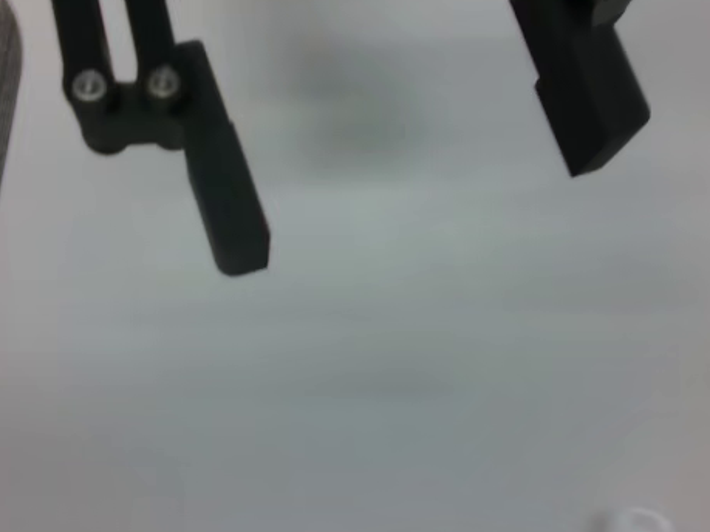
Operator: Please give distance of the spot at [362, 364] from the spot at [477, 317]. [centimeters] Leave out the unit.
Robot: 3
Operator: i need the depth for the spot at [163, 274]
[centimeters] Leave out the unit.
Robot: 24
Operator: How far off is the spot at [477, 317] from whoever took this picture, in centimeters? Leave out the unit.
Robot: 22
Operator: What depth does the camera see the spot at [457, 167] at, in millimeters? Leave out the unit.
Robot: 238
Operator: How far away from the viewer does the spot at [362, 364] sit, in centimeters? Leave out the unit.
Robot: 22
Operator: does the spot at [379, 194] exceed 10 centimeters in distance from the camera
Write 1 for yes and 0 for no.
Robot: 1
